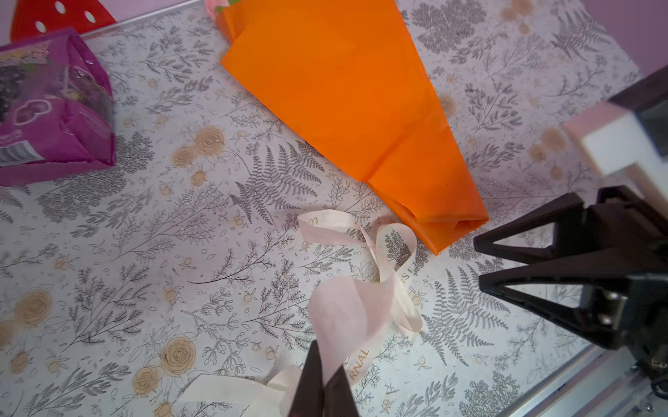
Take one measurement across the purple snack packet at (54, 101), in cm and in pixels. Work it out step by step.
Actual span ≈ 17.5 cm
Edges: (52, 33), (58, 178)
Apparent span = √((58 - 52)² + (178 - 33)²) = 145 px
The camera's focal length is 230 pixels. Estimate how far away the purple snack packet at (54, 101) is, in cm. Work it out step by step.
Distance = focal length · actual span / apparent span = 230 · 17.5 / 145 = 27.8 cm
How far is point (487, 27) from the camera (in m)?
0.42
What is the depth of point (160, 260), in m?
0.30
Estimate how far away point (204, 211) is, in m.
0.32
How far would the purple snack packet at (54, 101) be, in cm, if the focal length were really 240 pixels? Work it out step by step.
Distance = focal length · actual span / apparent span = 240 · 17.5 / 145 = 29.0 cm
